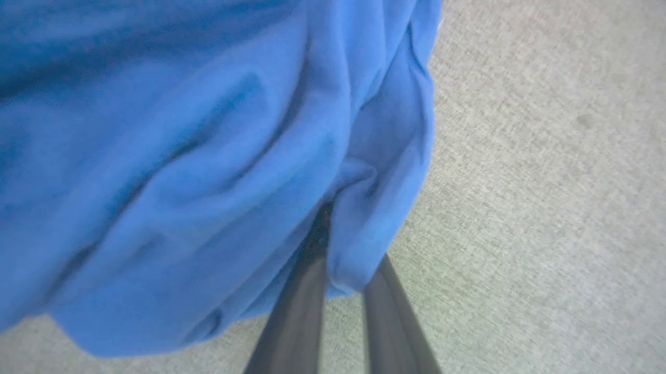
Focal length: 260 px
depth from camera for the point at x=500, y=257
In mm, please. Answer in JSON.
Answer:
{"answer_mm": 106}
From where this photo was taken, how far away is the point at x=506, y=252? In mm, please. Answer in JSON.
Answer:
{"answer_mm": 106}
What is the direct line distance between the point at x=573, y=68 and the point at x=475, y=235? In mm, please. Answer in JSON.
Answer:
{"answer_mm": 85}
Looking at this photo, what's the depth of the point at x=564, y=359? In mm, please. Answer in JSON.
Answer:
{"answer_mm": 110}
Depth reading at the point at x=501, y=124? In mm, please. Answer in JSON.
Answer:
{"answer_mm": 105}
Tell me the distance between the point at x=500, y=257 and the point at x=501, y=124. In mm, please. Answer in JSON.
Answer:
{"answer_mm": 55}
